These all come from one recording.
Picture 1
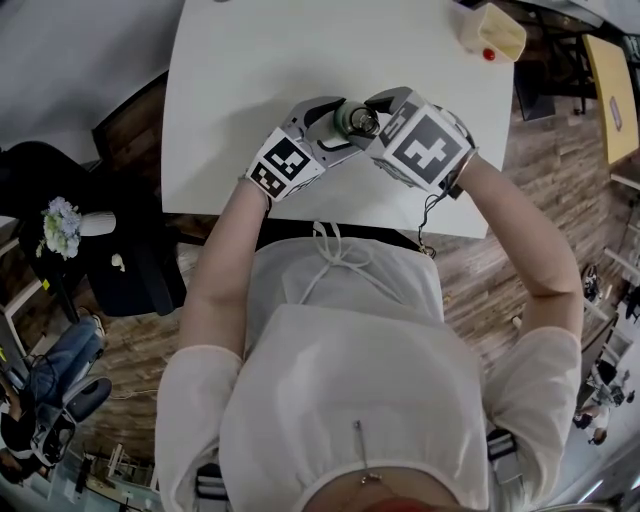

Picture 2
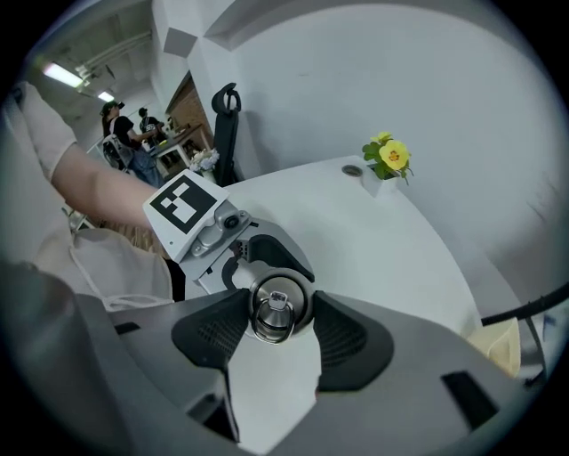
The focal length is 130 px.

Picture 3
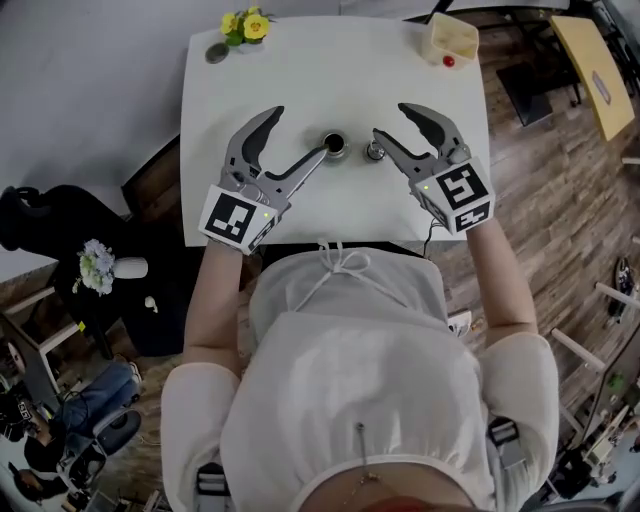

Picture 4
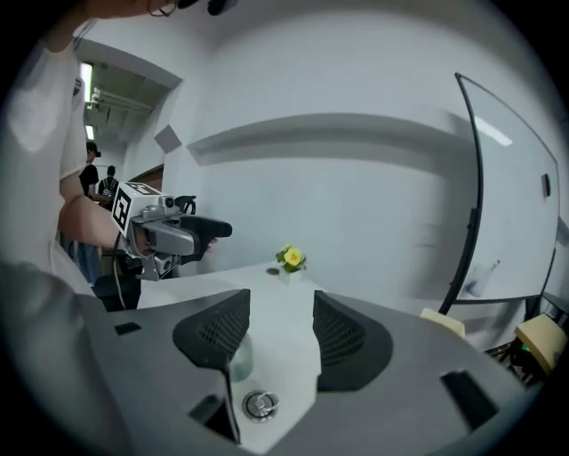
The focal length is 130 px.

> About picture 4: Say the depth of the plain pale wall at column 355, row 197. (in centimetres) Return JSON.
{"result_cm": 65}
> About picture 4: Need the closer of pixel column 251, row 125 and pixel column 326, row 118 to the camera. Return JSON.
{"result": "pixel column 326, row 118"}
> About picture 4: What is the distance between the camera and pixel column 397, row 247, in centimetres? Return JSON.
{"result_cm": 59}
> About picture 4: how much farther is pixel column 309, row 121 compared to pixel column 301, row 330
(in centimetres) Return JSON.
{"result_cm": 28}
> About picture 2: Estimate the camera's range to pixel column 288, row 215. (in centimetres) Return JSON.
{"result_cm": 32}
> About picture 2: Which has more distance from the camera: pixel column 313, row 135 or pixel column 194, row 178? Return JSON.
{"result": "pixel column 313, row 135"}
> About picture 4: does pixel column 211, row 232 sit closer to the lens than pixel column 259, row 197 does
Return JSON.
{"result": true}
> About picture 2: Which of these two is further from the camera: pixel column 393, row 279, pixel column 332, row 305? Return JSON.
{"result": "pixel column 393, row 279"}
